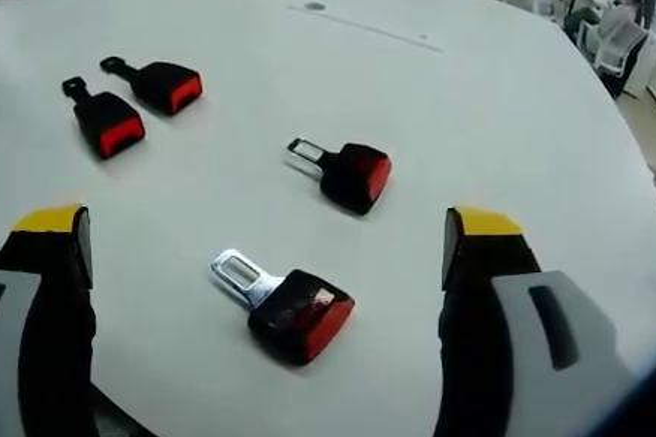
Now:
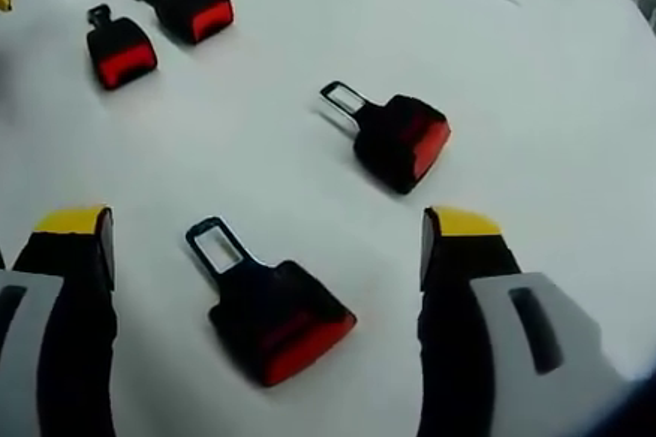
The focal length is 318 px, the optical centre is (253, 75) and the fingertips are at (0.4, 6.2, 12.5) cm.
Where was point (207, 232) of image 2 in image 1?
[227, 263]
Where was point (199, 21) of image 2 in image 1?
[176, 95]
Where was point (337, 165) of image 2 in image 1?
[308, 201]
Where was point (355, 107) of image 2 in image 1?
[316, 156]
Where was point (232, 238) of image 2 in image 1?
[247, 263]
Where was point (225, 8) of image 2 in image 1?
[196, 82]
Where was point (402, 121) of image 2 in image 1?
[356, 162]
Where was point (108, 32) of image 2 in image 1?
[93, 106]
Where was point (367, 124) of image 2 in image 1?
[329, 168]
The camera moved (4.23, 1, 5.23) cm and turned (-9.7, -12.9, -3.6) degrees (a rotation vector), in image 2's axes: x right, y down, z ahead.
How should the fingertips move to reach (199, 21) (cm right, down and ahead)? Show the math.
Match in image 1: (176, 95)
Lens distortion: small
Without the rotation = (176, 95) rotated by (9.7, 12.9, 3.6) degrees = (250, 38)
Disparity in x = 250 − 199 = 51 px
Pixels from centre = 250 − 253 = -3 px
Depth = (focal length × move right − pixels from centre × move ahead) / disparity = (318 × 4.23 − (-3) × 5.23) / 51 = (1345.14 − (-15.69)) / 51 = 1360.83 / 51 = 26.7 cm
Right of the camera = (x − centre x) × depth / focal length = (199 − 253) × 26.7 / 318 = -4.5 cm
Down from the camera = (y − centre y) × depth / focal length = (21 − 75) × 26.7 / 318 = -4.5 cm
From the fingertips = (right, down, depth) − fingertips = (-4.5, -4.5, 26.7) − (0.4, 6.2, 12.5) = (-4.9, -10.7, 14.2) cm
Between the fingers? no
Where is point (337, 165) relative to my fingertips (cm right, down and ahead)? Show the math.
Match in image 1: (308, 201)
Lens distortion: small
Without the rotation = (308, 201) rotated by (9.7, 12.9, 3.6) degrees = (374, 153)
Disparity in x = 374 − 337 = 37 px
Pixels from centre = 374 − 253 = 121 px
Depth = (focal length × move right − pixels from centre × move ahead) / disparity = (318 × 4.23 − 121 × 5.23) / 37 = (1345.14 − 632.83) / 37 = 712.31 / 37 = 19.3 cm
Right of the camera ≈ 5.4 cm
Down from the camera ≈ 5.8 cm
From the fingertips = (right, down, depth) − fingertips = (5.4, 5.8, 19.3) − (0.4, 6.2, 12.5) = (5.0, -0.4, 6.8) cm
Between the fingers? no
